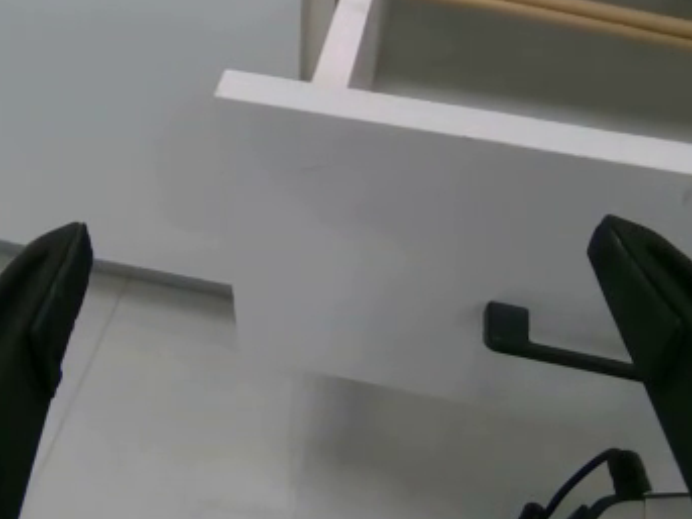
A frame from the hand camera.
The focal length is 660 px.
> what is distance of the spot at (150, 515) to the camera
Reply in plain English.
Along the camera's viewing axis, the spot at (150, 515) is 25.2 inches out.
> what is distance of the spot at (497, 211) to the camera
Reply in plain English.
Along the camera's viewing axis, the spot at (497, 211) is 10.9 inches out.
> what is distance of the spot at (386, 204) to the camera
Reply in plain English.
Along the camera's viewing axis, the spot at (386, 204) is 11.3 inches out.
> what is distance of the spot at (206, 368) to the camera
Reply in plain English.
Along the camera's viewing axis, the spot at (206, 368) is 29.1 inches out.
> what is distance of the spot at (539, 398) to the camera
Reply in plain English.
Along the camera's viewing axis, the spot at (539, 398) is 15.2 inches out.
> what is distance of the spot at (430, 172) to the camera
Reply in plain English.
Along the camera's viewing axis, the spot at (430, 172) is 10.5 inches out.
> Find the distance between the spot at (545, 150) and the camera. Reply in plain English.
The distance from the camera to the spot at (545, 150) is 9.8 inches.
